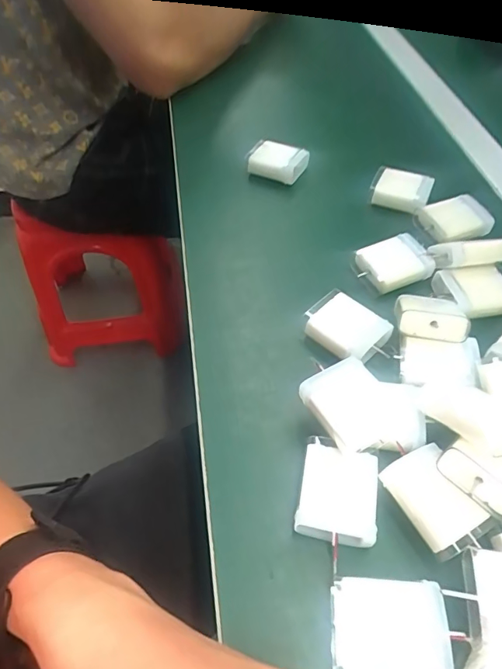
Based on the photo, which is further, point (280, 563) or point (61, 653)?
point (280, 563)

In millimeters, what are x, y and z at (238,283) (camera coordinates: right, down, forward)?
(-10, -41, 374)

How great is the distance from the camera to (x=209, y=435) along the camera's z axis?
28.8cm

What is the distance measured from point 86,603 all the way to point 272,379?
0.166m

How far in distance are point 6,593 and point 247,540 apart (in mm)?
117

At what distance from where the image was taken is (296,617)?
226 millimetres

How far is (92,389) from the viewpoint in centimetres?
120.7

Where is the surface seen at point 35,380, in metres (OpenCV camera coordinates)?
(-0.583, 0.125, 1.244)

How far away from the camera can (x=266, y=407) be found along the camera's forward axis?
299mm

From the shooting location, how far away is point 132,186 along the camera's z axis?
0.804 m

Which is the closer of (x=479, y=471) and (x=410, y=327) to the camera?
(x=479, y=471)

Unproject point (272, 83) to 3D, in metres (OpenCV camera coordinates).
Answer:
(0.029, -0.346, 0.633)

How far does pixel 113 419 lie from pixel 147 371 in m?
0.171

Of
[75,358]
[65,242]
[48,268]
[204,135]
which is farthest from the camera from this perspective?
[75,358]

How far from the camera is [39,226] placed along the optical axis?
2.954 ft

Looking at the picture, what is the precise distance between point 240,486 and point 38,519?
109 millimetres

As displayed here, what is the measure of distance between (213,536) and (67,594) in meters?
0.078

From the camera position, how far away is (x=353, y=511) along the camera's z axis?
0.790 ft

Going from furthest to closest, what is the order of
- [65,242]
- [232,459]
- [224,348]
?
[65,242], [224,348], [232,459]

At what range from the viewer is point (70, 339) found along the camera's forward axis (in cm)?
113.2

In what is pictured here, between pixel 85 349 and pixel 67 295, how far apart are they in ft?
0.999

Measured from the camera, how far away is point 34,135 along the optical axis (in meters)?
0.748
